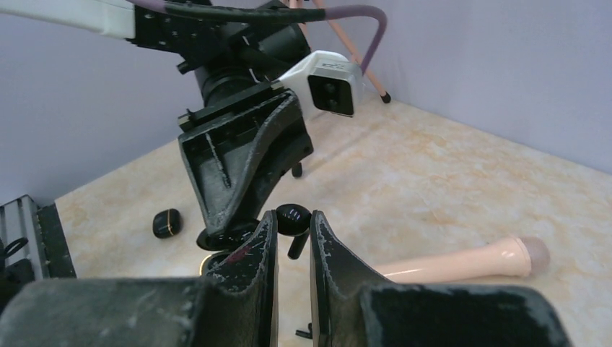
> How far off is the spot at <225, 270> from whoever took this picture?
Options: 0.136 m | 0.080 m | 0.047 m | 0.028 m
0.080 m
> Under 0.7 m from the camera, the spot at <595, 35>?
Options: No | Yes
Yes
> From the camera, how far is the spot at <302, 48>?
Options: 0.470 m | 0.313 m
0.313 m
> The spot at <167, 34> is how far from the camera?
Options: 0.257 m | 0.126 m | 0.525 m | 1.074 m
0.257 m
> Work out how far the spot at <373, 188> is from the camera's viewpoint.
Options: 1.334 m | 0.530 m | 0.334 m | 0.841 m
0.530 m
> Please give distance of the spot at <77, 236> from the spot at <373, 188>.
Options: 0.346 m | 0.154 m | 0.230 m | 0.518 m
0.518 m
